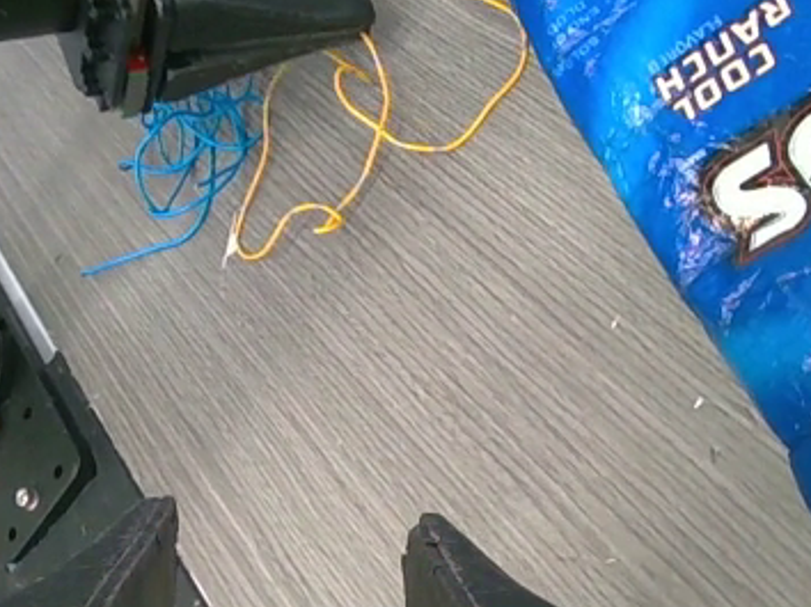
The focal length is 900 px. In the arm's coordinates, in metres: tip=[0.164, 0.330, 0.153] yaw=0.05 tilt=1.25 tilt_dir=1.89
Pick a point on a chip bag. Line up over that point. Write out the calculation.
Chip bag: at (786, 56)
Spot straight below the gripper: (593, 594)
Offset right in the image ~ 0.071 m
Offset up in the image ~ 0.127 m
Image right, in the arm's axes = (cos(yaw), sin(yaw)) = (cos(0.05), sin(0.05)) = (0.999, 0.050)
Image up, in the arm's axes = (-sin(yaw), cos(yaw)) = (-0.050, 0.999)
Move = offset right * image right + offset up * image up = 0.071 * (0.999, 0.050) + 0.127 * (-0.050, 0.999) = (0.065, 0.130) m
Goal = tip + move = (0.164, 0.330) + (0.065, 0.130) = (0.229, 0.460) m
Distance to move = sqrt(0.065**2 + 0.130**2) = 0.145 m
Already lined up (within 0.02 m)? 0.145 >= 0.02, so no
